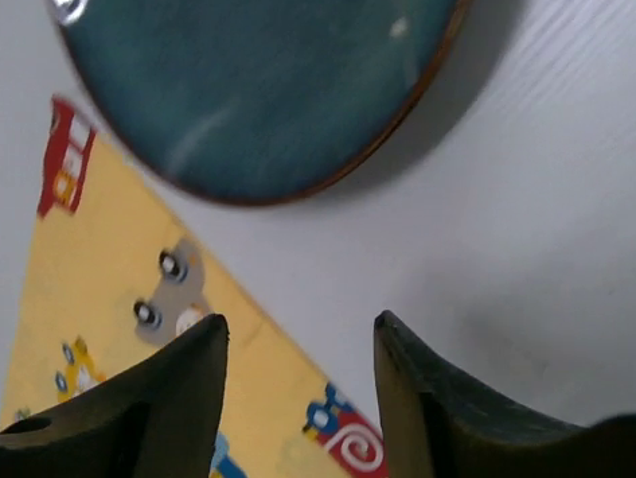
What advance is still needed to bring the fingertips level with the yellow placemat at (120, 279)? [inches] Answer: 4.7 inches
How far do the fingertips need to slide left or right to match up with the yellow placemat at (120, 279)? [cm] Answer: 11.7 centimetres left
